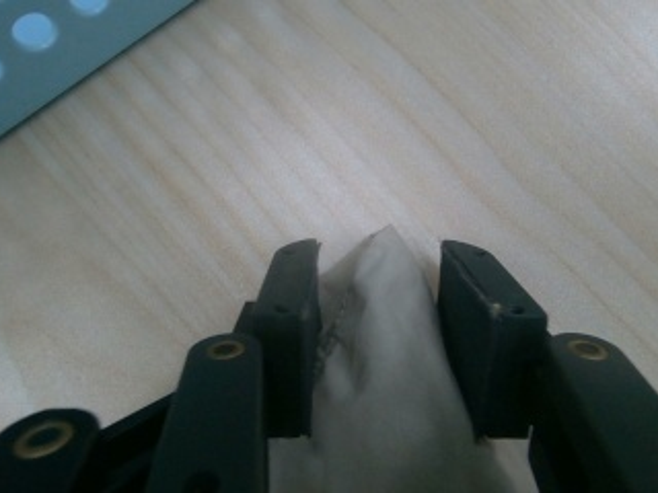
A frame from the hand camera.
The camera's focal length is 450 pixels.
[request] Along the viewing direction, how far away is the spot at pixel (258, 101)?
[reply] Estimated at 12.5 cm.
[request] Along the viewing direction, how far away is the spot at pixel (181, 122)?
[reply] Estimated at 12.3 cm.
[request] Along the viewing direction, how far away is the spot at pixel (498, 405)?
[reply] Estimated at 7.4 cm.
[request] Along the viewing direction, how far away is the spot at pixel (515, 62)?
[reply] Estimated at 12.7 cm.
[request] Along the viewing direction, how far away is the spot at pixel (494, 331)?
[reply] Estimated at 7.0 cm.
